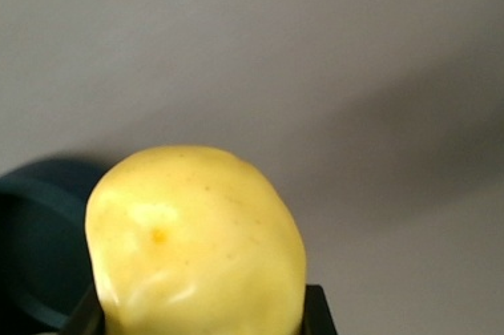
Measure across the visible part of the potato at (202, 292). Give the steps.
True size ≈ 5.4 cm
Opposite edges: (97, 292), (303, 292)
Size in pixels = 303 − 97 = 206 px
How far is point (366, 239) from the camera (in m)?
0.38
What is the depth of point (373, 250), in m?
0.38
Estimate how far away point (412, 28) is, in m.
0.34
